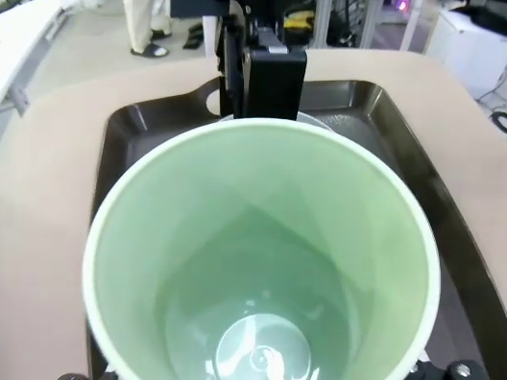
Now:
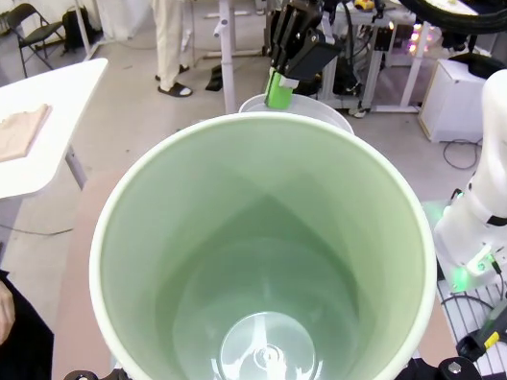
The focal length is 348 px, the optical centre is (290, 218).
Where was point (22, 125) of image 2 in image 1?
out of view
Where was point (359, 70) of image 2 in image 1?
[352, 23]
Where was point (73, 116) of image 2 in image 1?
[23, 46]
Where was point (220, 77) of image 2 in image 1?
[200, 34]
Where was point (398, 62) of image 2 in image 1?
[388, 19]
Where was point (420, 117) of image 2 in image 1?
hidden
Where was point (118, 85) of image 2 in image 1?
[87, 52]
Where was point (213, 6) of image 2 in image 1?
out of view
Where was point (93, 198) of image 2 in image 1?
[34, 127]
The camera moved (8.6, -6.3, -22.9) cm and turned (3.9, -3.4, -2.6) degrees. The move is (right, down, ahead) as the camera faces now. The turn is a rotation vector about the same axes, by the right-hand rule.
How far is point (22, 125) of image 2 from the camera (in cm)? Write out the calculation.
Same point in image 1: out of view, so can't triangulate
Estimated depth ≈ 74.9 cm
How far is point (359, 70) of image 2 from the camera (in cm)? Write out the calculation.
Same point in image 1: (352, 23)
Lens distortion: too large to triangulate
Estimated depth ≈ 200.7 cm
